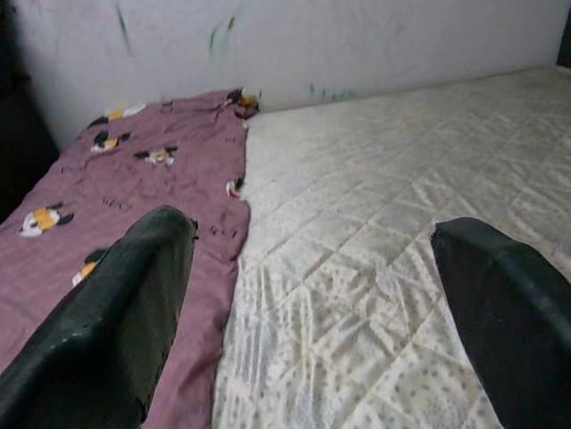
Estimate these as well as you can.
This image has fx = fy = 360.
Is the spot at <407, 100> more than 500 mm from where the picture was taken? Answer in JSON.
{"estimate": true}
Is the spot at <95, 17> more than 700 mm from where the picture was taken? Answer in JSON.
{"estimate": true}
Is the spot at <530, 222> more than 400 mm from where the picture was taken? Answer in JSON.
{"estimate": true}
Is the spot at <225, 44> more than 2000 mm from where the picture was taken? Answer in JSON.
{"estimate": false}
